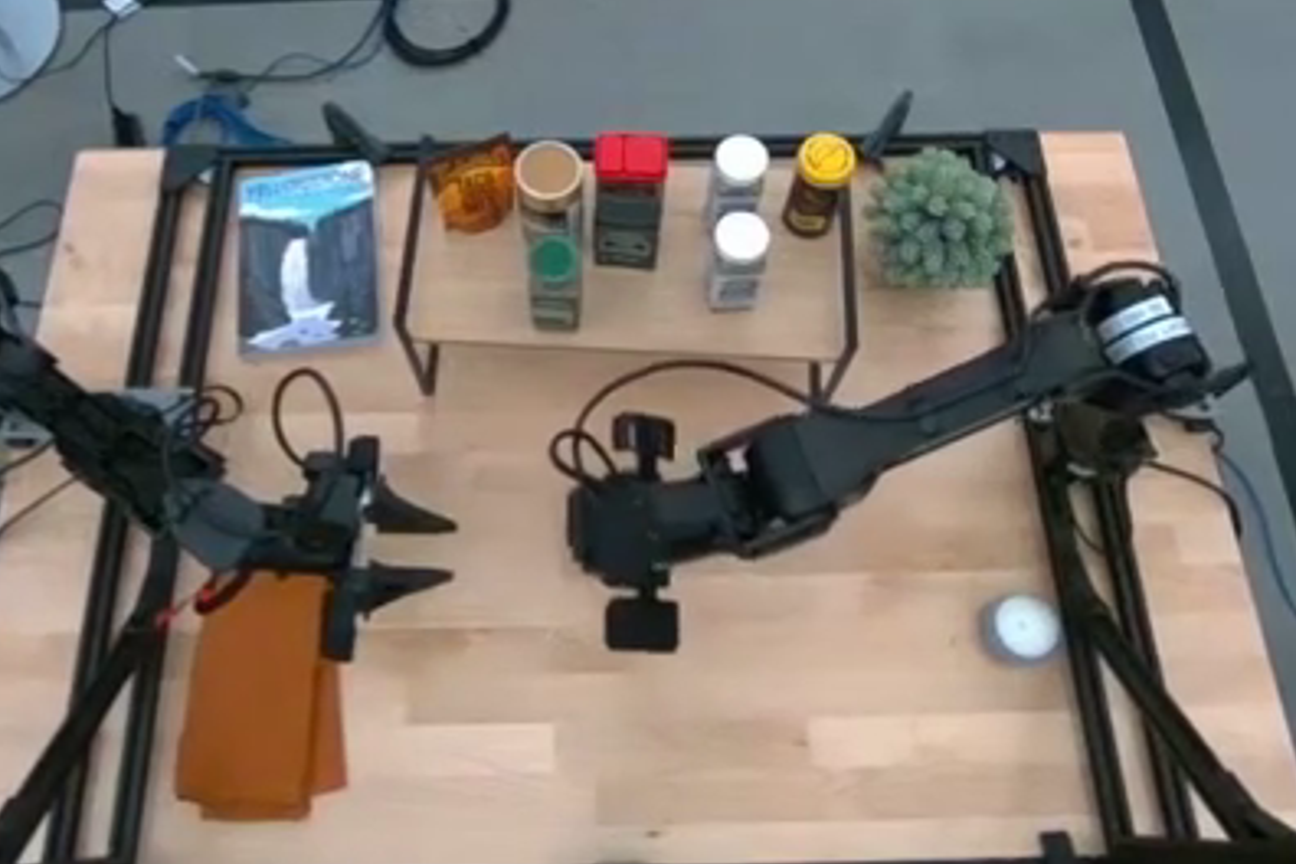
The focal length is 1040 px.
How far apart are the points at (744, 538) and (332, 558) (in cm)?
34.6
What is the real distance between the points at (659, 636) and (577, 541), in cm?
10.3
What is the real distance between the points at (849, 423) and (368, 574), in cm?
40.4
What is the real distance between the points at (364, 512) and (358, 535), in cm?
2.2
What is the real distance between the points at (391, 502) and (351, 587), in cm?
8.3
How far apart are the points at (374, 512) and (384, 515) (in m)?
0.010
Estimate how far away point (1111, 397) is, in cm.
66.8
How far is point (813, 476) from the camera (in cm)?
68.0
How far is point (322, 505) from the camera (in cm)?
80.8
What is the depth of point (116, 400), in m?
0.909
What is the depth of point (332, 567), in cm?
85.5
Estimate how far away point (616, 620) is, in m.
0.788
